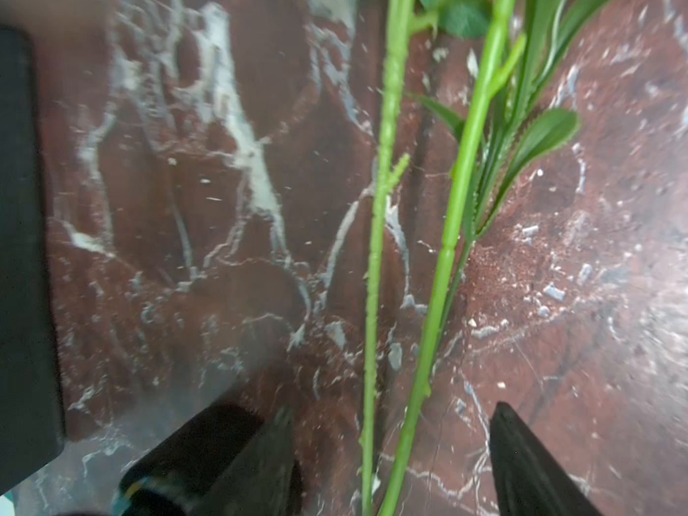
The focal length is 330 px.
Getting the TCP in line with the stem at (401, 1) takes 3mm to the right and 102mm up.
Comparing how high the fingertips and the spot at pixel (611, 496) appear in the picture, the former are higher.
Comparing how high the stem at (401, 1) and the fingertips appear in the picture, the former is higher.
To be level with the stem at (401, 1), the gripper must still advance 69mm.
